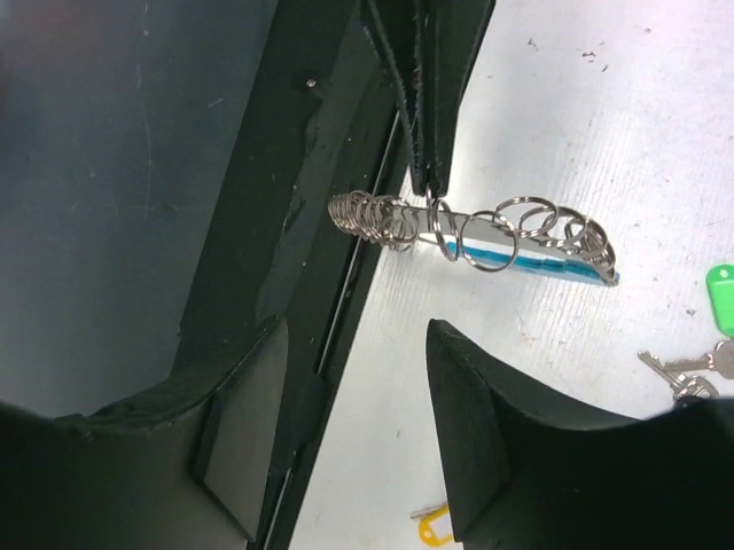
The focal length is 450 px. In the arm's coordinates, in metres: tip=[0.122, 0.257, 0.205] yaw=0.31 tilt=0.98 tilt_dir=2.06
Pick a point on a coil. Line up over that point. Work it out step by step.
Coil: pixel (383, 220)
Going straight down, the gripper lands at: (425, 320)
Error right in the image ≈ -0.002 m
Error up in the image ≈ 0.048 m
Image right, in the arm's axes = (cos(yaw), sin(yaw)) = (cos(0.31), sin(0.31)) = (0.952, 0.305)
Image up, in the arm's axes = (-sin(yaw), cos(yaw)) = (-0.305, 0.952)
Move = error right × image right + error up × image up = -0.002 × (0.952, 0.305) + 0.048 × (-0.305, 0.952) = (-0.017, 0.045) m
Goal = tip + move = (0.122, 0.257) + (-0.017, 0.045) = (0.105, 0.302) m
Length of the move = √((-0.017)² + 0.045²) = 0.048 m
Already lined up (within 0.02 m)? 0.048 ≥ 0.02, so no
